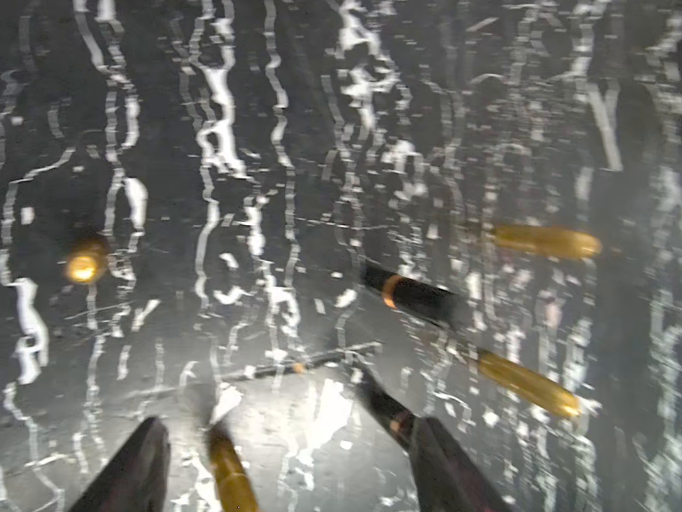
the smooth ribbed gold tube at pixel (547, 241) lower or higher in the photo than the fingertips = higher
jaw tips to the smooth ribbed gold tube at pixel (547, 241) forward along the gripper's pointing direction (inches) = 7.3
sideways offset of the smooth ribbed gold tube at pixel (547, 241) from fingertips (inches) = 6.8 to the right
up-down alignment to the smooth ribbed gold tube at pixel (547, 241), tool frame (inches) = 2.6 down
